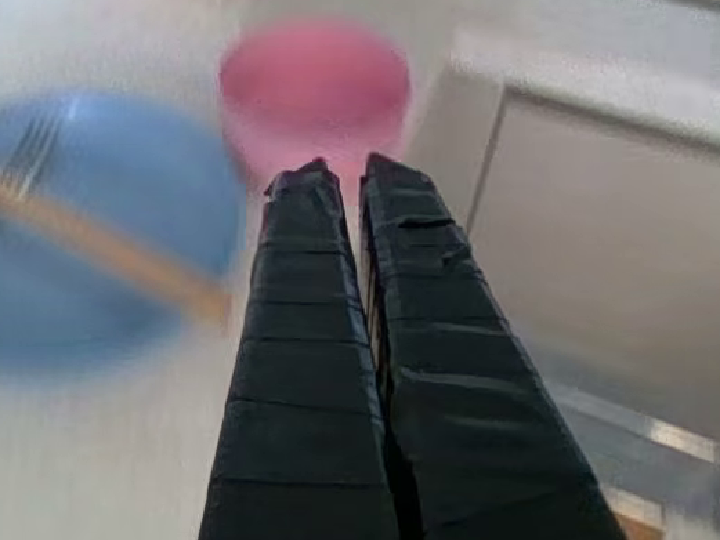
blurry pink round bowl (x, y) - (313, 87)
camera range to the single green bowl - No single green bowl in view
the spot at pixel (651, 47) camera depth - 664 mm
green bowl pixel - No green bowl in view
